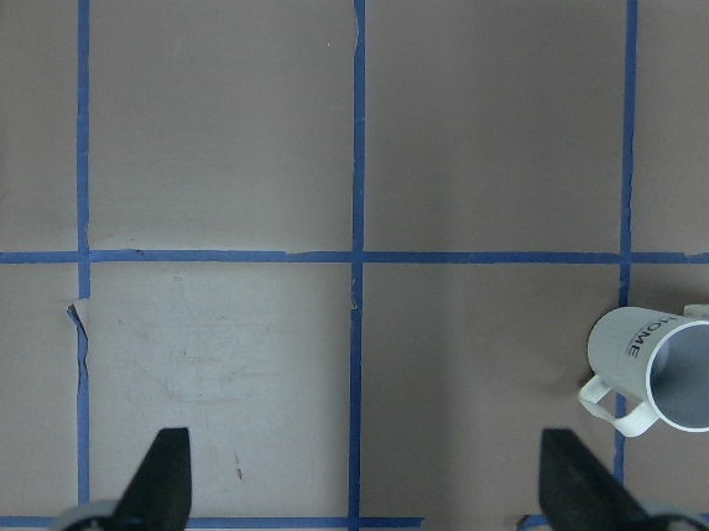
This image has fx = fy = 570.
Compared with the fingertips, the cup near x=647, y=354 sits off to the side by 23.1 cm to the right.
